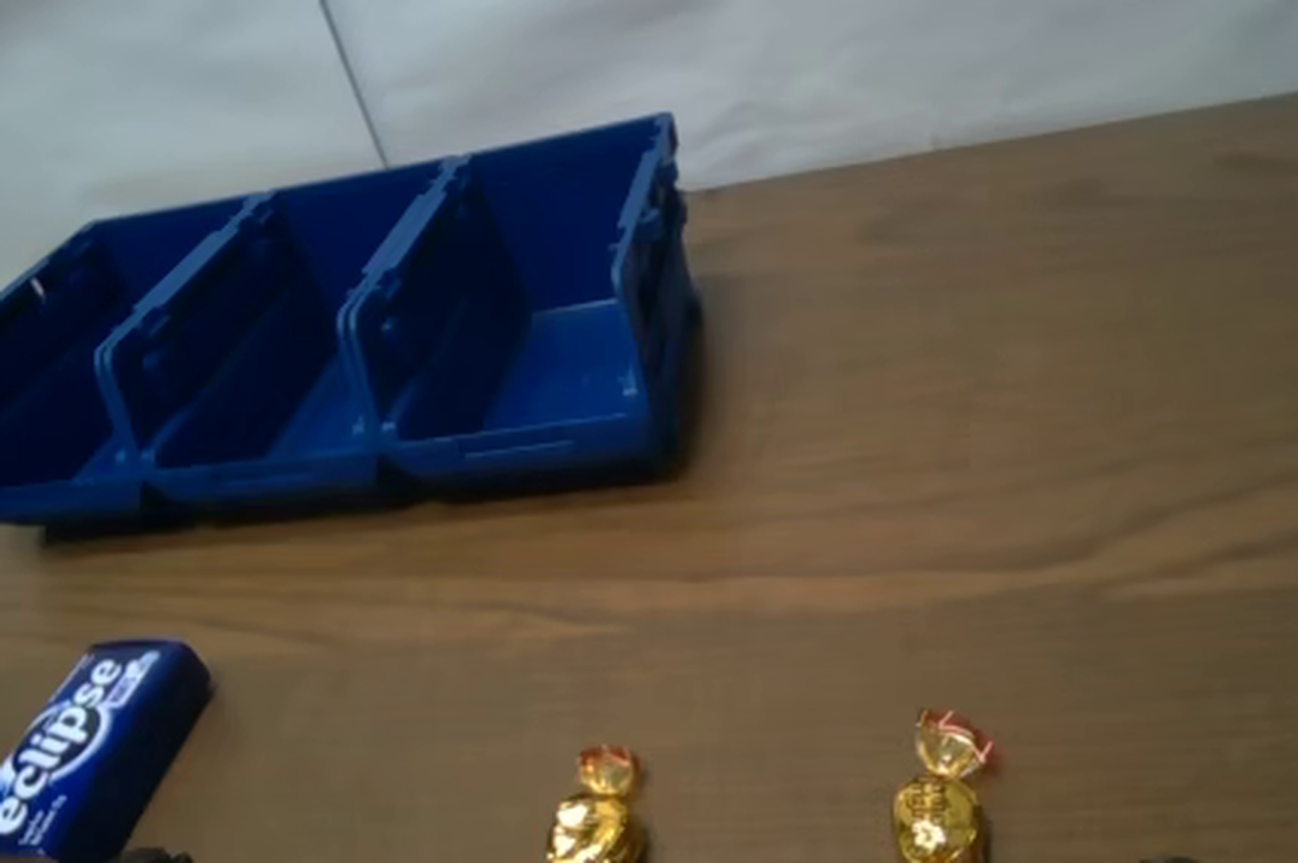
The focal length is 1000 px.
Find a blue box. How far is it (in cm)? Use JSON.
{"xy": [53, 818], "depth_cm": 27.1}
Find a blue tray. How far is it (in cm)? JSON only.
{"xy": [405, 308], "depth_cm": 36.8}
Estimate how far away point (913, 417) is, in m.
0.364
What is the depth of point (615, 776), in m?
0.265
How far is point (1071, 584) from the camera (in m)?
0.287
